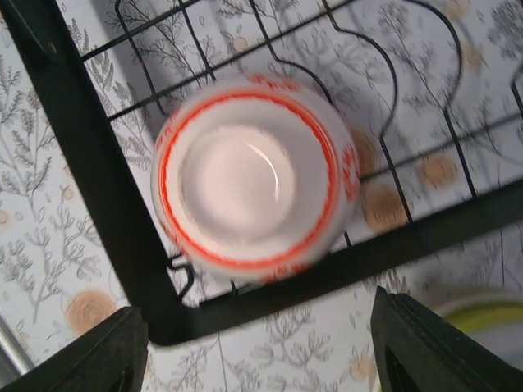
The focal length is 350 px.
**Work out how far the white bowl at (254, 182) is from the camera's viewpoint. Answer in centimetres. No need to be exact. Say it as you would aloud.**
Fourteen centimetres.

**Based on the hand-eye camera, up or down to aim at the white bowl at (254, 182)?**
Up.

